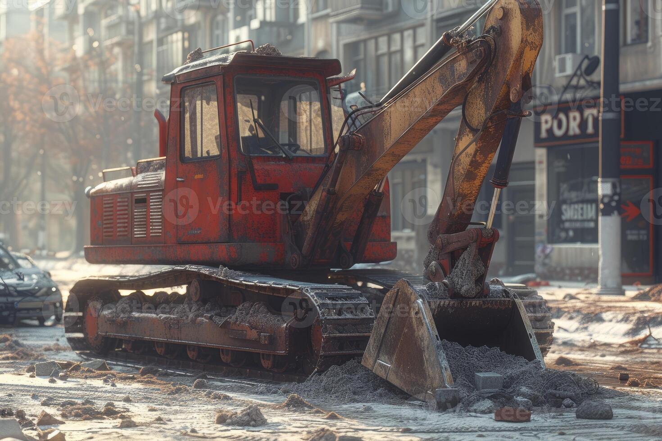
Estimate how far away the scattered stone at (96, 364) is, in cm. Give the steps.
Edge pixels: (80, 365), (107, 365)
Real size ≈ 30.3 cm
Size in pixels = 107 - 80 = 27 px
Focal length ≈ 2080 px
Distance from the camera = focal length * real size / size in pixels = 2080 * 30.3 / 27 = 2334.2 cm
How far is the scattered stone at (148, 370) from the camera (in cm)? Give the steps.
Edge pixels: (138, 371), (159, 370)
Real size ≈ 22.5 cm
Size in pixels = sqrt((159 - 138)^2 + (371 - 370)^2) = 21 px
Distance from the camera = focal length * real size / size in pixels = 2080 * 22.5 / 21 = 2228.6 cm
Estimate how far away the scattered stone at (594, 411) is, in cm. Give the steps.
Edge pixels: (575, 411), (612, 411)
Real size ≈ 27.1 cm
Size in pixels = 612 - 575 = 37 px
Distance from the camera = focal length * real size / size in pixels = 2080 * 27.1 / 37 = 1523.5 cm
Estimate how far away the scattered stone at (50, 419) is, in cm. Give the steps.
Edge pixels: (36, 423), (64, 422)
Real size ≈ 20.8 cm
Size in pixels = sqrt((64 - 36)^2 + (423 - 422)^2) = 28 px
Distance from the camera = focal length * real size / size in pixels = 2080 * 20.8 / 28 = 1545.1 cm
